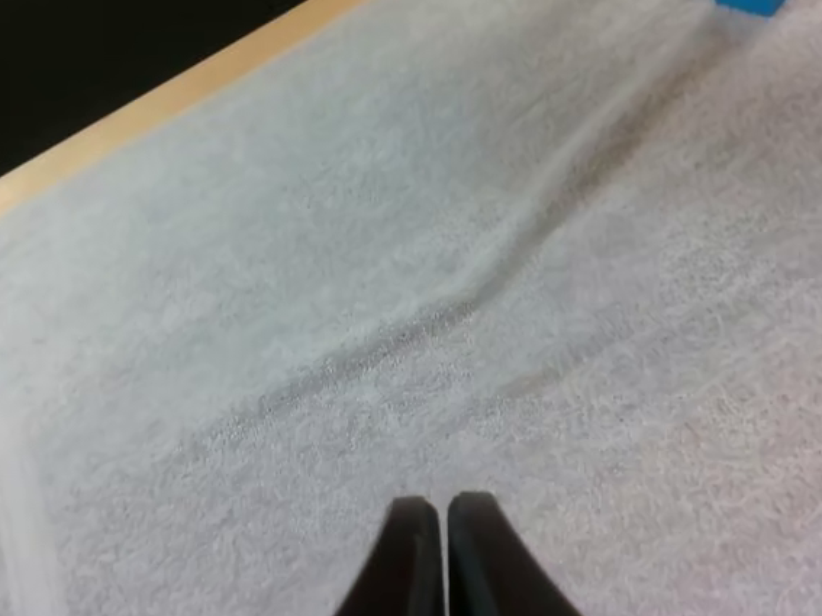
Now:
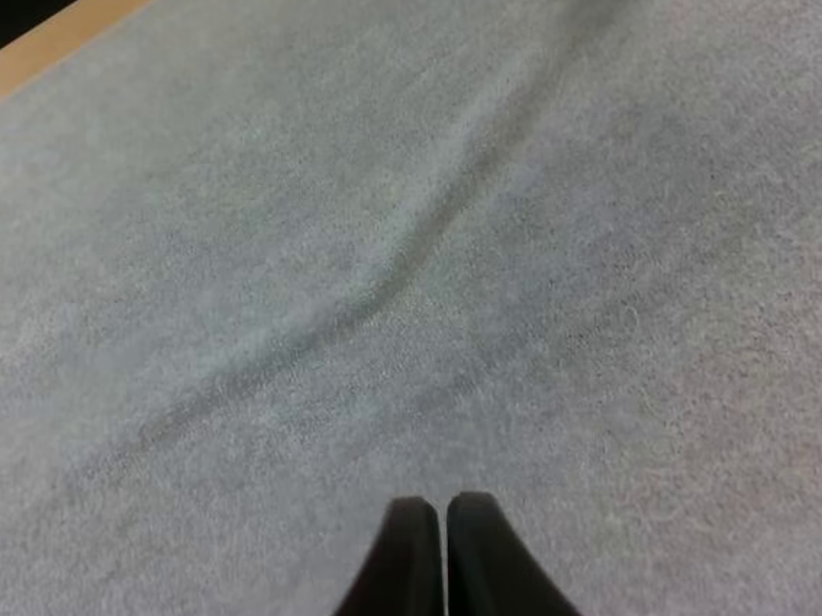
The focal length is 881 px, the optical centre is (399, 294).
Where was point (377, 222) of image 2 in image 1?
[482, 233]
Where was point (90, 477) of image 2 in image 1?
[213, 438]
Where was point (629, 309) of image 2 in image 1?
[714, 316]
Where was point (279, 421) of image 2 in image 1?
[380, 399]
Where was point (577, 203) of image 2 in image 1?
[670, 221]
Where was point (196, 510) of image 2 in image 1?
[302, 472]
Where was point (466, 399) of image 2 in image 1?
[552, 389]
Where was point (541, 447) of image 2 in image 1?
[621, 435]
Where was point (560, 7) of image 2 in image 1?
[665, 51]
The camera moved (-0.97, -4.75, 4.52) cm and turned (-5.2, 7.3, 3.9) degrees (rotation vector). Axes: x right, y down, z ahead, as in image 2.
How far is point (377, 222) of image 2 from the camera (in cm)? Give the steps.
Match in image 1: (482, 233)
Lens distortion: small
Corrected for the turn = (482, 233) rotated by (5.2, -7.3, -3.9) degrees = (363, 151)
Shift in y = 151 - 222 = -71 px
Pixels from centre = 151 - 294 = -143 px
Depth = (focal length × move down - pixels from centre × move ahead) / shift = (881 × (-4.75) - (-143) × 4.52) / (-71) = (-4184.75 - (-646.36)) / (-71) = -3538.39 / (-71) = 49.8 cm
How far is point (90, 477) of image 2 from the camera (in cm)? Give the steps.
Match in image 1: (213, 438)
Lens distortion: small
Corrected for the turn = (213, 438) rotated by (5.2, -7.3, -3.9) degrees = (103, 377)
Shift in y = 377 - 477 = -100 px
Pixels from centre = 377 - 294 = 83 px
Depth = (focal length × move down - pixels from centre × move ahead) / shift = (881 × (-4.75) - 83 × 4.52) / (-100) = (-4184.75 - 375.16) / (-100) = -4559.91 / (-100) = 45.6 cm
